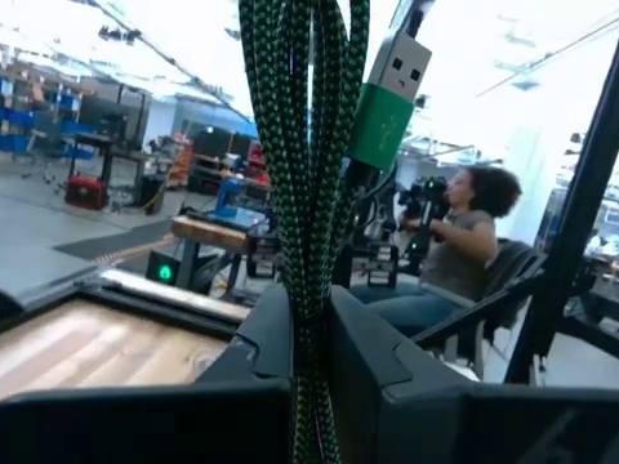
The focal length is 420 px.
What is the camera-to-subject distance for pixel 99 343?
0.58 meters

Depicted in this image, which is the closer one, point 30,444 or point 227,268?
point 30,444

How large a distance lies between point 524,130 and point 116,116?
4.77 metres

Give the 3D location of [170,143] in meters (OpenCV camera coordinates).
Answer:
(-1.787, -1.134, 5.253)

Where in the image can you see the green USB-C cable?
(307,142)

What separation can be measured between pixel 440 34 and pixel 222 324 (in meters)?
4.68

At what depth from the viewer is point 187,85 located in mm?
5135

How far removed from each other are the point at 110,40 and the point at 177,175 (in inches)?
72.00

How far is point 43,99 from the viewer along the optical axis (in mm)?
4887

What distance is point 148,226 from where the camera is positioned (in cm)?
506.9

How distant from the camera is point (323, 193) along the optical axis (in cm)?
9.2

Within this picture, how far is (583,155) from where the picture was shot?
647 millimetres

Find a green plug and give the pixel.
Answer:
(388, 110)

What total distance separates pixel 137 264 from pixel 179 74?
268.3 cm

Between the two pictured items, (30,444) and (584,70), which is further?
(584,70)

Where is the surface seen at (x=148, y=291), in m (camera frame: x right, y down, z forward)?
(-0.311, 0.116, 0.784)

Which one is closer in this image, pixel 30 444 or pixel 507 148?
pixel 30 444

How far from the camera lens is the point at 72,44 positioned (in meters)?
4.96

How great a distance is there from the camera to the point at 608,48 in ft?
13.56
